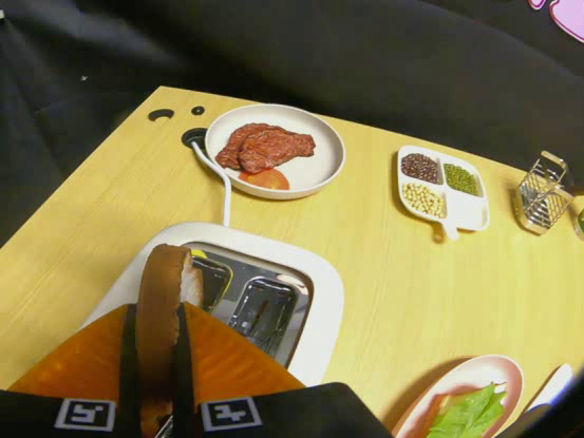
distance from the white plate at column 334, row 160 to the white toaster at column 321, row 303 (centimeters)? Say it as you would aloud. Thirty-five centimetres.
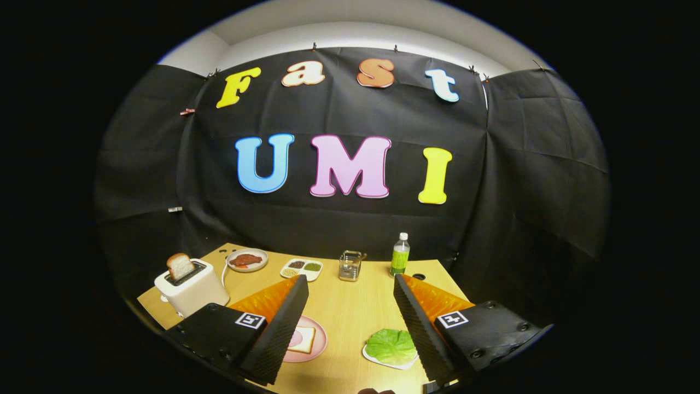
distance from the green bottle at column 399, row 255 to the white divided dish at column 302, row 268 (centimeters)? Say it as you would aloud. Thirty-nine centimetres.
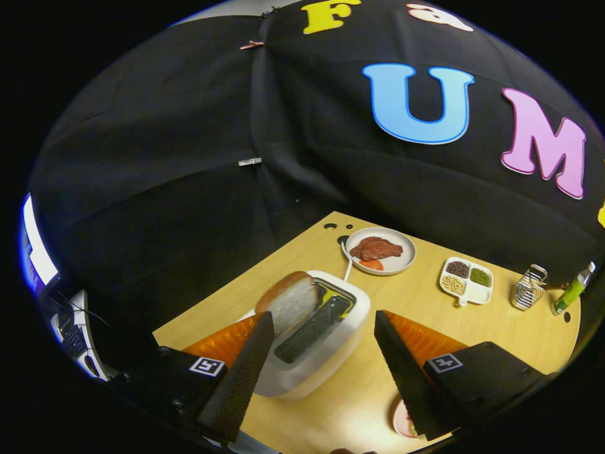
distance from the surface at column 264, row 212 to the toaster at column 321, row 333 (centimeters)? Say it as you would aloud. Seventy-five centimetres.
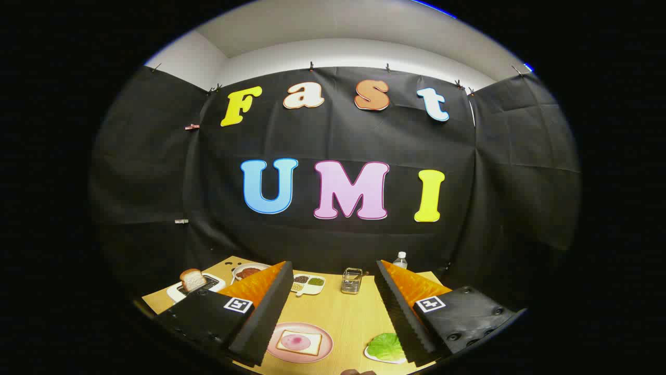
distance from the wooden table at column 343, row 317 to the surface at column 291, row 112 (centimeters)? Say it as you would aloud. One hundred ten centimetres.
